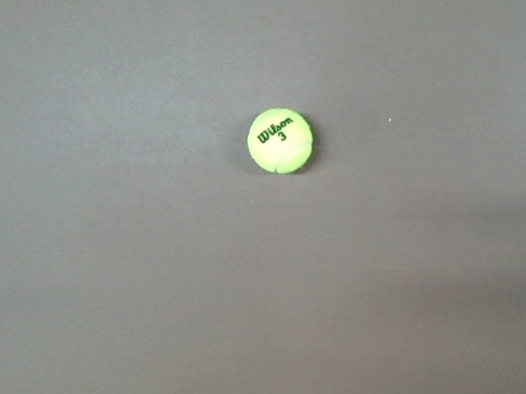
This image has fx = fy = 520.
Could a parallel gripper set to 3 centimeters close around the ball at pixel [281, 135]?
no

